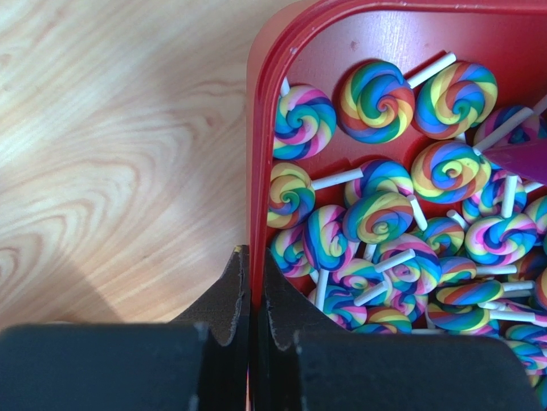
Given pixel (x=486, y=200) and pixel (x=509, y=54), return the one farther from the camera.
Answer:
pixel (x=486, y=200)
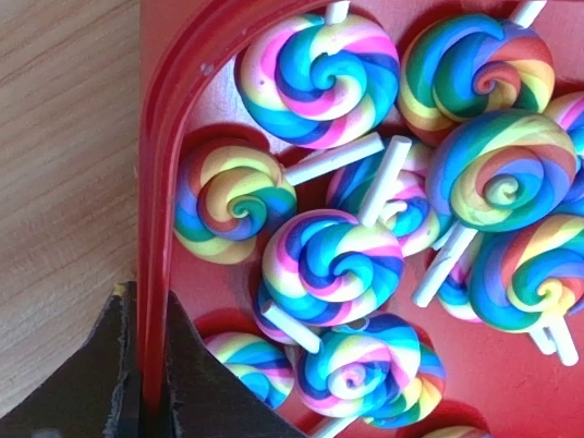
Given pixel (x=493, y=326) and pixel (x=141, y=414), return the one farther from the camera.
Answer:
pixel (x=493, y=326)
